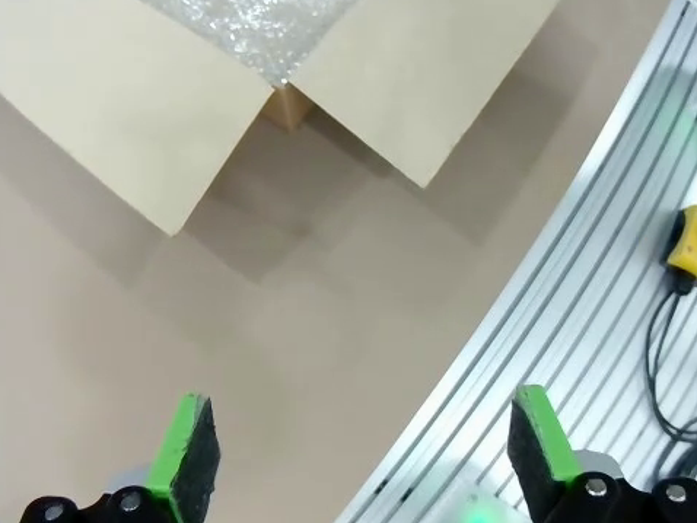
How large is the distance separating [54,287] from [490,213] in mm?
394

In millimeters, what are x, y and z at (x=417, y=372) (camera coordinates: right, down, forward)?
(57, 92, 429)

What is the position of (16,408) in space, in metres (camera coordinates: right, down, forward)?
(-0.313, 0.139, 0.419)

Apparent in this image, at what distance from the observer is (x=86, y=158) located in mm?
361

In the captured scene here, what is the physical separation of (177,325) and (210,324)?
0.030 m

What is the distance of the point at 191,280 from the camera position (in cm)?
43.4

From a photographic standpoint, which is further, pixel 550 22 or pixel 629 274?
pixel 629 274

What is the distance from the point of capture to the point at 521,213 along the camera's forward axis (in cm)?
44.3

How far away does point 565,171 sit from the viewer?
44.7 cm

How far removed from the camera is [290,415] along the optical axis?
42.4 centimetres

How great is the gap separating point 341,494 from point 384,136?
11.45 inches

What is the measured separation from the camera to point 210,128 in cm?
35.1

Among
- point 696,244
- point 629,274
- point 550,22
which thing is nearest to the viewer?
point 550,22

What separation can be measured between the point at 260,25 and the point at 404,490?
50.2 centimetres

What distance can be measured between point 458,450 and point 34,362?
450mm

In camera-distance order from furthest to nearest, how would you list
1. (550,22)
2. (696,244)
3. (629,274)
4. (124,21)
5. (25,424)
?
(629,274), (696,244), (550,22), (25,424), (124,21)

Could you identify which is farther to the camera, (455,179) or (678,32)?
(678,32)

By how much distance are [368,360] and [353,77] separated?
22.3 centimetres

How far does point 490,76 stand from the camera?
365 millimetres

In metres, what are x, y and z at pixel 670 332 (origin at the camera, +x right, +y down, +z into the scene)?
(0.409, 0.092, 0.586)

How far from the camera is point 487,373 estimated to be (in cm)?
57.2

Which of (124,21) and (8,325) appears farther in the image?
(8,325)

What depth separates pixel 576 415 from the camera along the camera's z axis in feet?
1.876
